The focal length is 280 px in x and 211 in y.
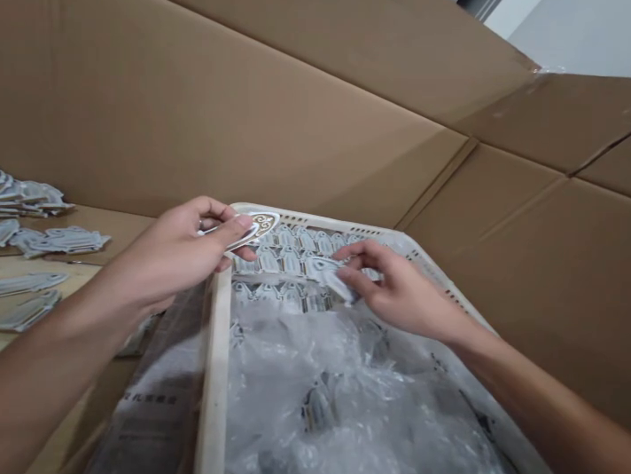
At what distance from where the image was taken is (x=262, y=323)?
34.1 cm

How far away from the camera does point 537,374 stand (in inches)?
8.94

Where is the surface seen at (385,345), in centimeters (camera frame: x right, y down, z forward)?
(9.8, 20.0, 40.3)

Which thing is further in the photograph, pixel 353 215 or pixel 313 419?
pixel 353 215

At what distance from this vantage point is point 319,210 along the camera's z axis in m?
0.709

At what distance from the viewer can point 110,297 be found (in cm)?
15.8

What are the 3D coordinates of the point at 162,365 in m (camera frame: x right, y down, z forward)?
(-0.184, 0.204, 0.348)

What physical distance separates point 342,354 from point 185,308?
24.3 centimetres

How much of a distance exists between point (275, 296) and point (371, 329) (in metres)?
0.141

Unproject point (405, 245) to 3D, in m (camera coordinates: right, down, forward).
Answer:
(0.201, 0.025, 0.632)

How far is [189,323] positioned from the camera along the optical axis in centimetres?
41.1

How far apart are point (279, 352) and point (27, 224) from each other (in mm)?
513

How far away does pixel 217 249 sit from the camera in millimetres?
203

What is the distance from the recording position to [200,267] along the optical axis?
0.624ft

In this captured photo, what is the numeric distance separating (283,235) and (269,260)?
3.52 inches

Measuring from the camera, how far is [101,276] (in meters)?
0.166

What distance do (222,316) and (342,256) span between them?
15.0cm

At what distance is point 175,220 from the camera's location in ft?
0.673

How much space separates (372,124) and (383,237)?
0.313m
